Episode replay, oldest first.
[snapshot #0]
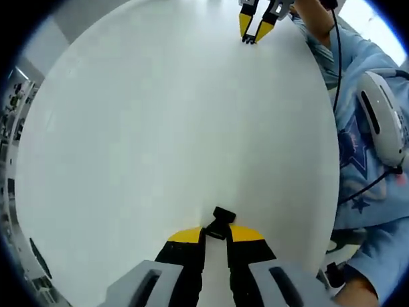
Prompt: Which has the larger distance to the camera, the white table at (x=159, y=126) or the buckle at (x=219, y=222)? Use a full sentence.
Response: Of the two, the white table at (x=159, y=126) and the buckle at (x=219, y=222), the farther is the white table.

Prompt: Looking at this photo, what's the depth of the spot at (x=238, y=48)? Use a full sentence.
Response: Measured from the camera, the spot at (x=238, y=48) is 0.184 metres away.

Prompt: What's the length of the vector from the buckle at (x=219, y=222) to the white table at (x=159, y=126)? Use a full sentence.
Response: The distance of the buckle at (x=219, y=222) from the white table at (x=159, y=126) is about 0.119 metres.

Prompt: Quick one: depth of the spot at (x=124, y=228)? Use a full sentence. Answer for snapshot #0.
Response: The estimated depth of the spot at (x=124, y=228) from the camera is 0.124 metres.

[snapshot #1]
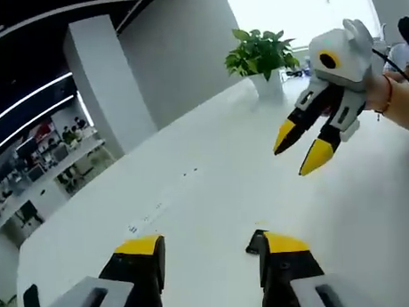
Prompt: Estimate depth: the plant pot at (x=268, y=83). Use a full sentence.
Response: The photo places the plant pot at (x=268, y=83) at a depth of 0.828 metres.

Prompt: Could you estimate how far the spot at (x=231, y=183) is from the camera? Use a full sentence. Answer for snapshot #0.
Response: The camera sees the spot at (x=231, y=183) at a depth of 0.134 metres.

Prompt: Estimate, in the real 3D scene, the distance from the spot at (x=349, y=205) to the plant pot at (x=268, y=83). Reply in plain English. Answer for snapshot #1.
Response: Straight-line distance, the spot at (x=349, y=205) to the plant pot at (x=268, y=83): 0.740 metres.

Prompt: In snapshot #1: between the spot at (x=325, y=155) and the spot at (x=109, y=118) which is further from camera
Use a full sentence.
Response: Of the spot at (x=325, y=155) and the spot at (x=109, y=118), the one farther from the camera is the spot at (x=109, y=118).

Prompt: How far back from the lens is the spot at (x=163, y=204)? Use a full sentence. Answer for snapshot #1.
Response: Seen from the camera, the spot at (x=163, y=204) lies at a depth of 0.430 metres.

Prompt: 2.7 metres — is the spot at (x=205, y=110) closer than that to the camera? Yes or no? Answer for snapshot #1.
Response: yes

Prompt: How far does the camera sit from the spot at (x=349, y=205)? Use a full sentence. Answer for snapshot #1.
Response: Looking through the camera, the spot at (x=349, y=205) is about 0.221 metres away.

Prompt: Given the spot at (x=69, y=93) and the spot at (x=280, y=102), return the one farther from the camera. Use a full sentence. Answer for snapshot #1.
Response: Of the pair the spot at (x=69, y=93) and the spot at (x=280, y=102), the one farther out is the spot at (x=69, y=93).

